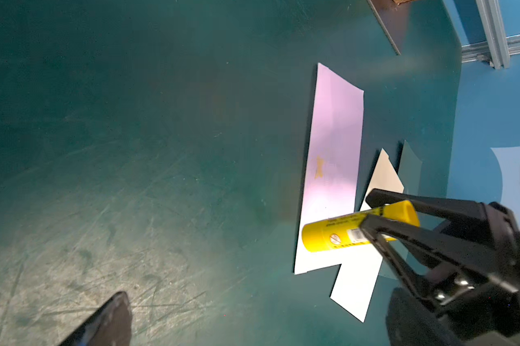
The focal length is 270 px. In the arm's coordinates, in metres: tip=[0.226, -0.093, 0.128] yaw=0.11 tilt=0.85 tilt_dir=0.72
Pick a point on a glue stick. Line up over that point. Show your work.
Glue stick: at (337, 233)
Spot straight below the gripper: (138, 213)
Offset right in the image ~ 0.139 m
Offset up in the image ~ -0.029 m
Image right, in the arm's axes = (cos(yaw), sin(yaw)) = (cos(0.11), sin(0.11)) = (0.994, 0.110)
Image up, in the arm's axes = (-sin(yaw), cos(yaw)) = (-0.110, 0.994)
Move = offset right * image right + offset up * image up = 0.139 * (0.994, 0.110) + (-0.029) * (-0.110, 0.994) = (0.141, -0.014) m
New position = tip + move = (0.226, -0.093) + (0.141, -0.014) = (0.367, -0.107) m
Distance to move = sqrt(0.141**2 + (-0.014)**2) = 0.142 m
Lined up before the move (within 0.02 m)? 0.142 >= 0.02, so no
